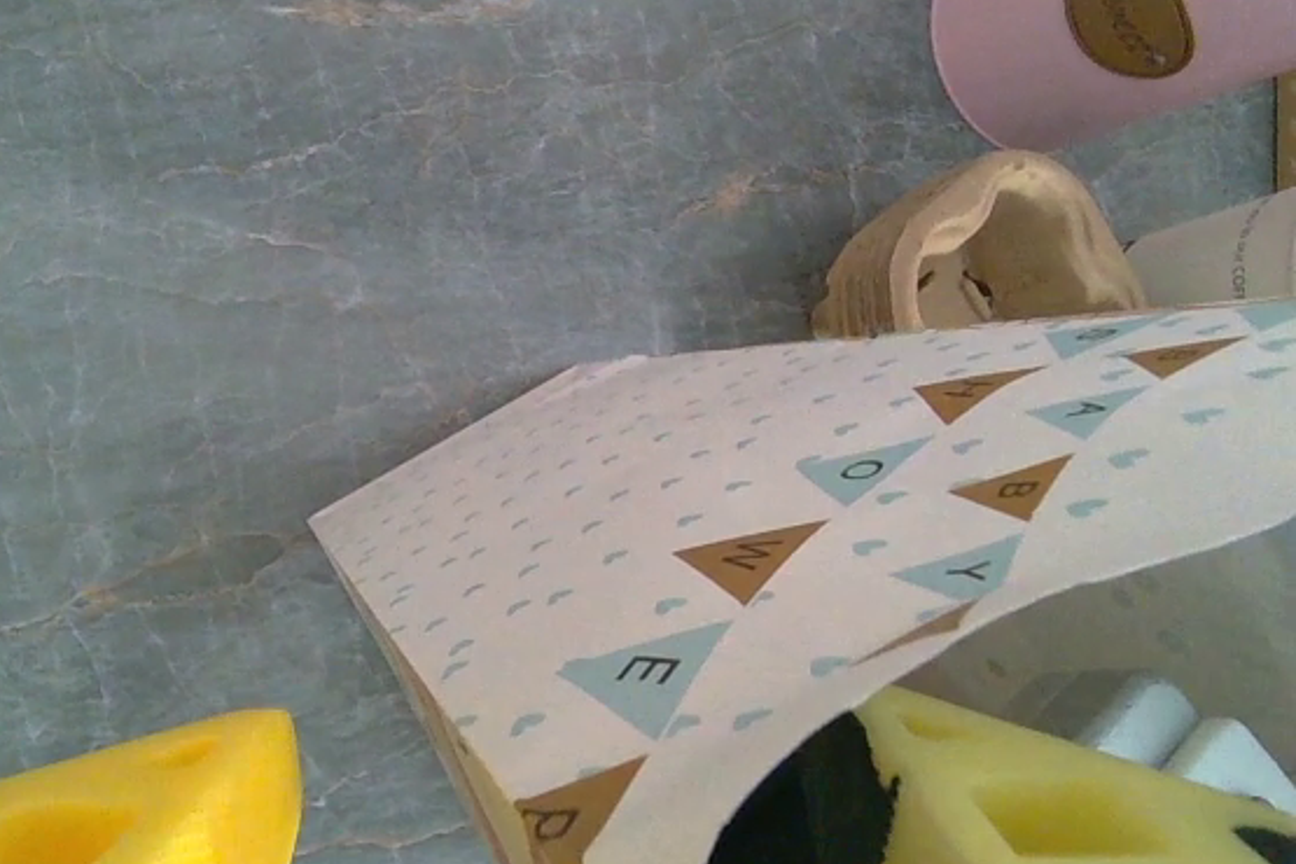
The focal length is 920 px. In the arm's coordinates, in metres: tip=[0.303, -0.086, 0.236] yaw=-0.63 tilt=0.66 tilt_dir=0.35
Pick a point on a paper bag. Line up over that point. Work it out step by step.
Paper bag: at (783, 526)
Going straight down, the gripper lands at: (548, 727)
Offset right in the image: about 0.037 m
Offset up in the image: about 0.019 m
Image right, in the arm's axes = (cos(yaw), sin(yaw)) = (cos(-0.63), sin(-0.63)) = (0.808, -0.589)
Image up, in the arm's axes = (-sin(yaw), cos(yaw)) = (0.589, 0.808)
Move = offset right * image right + offset up * image up = 0.037 * (0.808, -0.589) + 0.019 * (0.589, 0.808) = (0.041, -0.006) m
Goal = tip + move = (0.303, -0.086) + (0.041, -0.006) = (0.344, -0.092) m
Length of the move = sqrt(0.041^2 + (-0.006)^2) = 0.041 m
Lined up before the move (within 0.02 m)? 0.041 >= 0.02, so no
